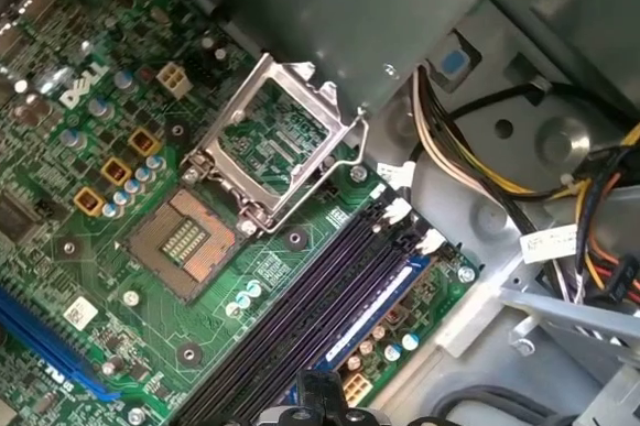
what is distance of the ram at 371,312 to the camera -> 18.6 cm
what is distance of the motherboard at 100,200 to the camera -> 19.6 cm
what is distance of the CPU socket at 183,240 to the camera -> 20.5 cm
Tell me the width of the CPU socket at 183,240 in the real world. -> 4.1 cm
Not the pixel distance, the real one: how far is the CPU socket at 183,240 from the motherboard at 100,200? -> 4.1 cm
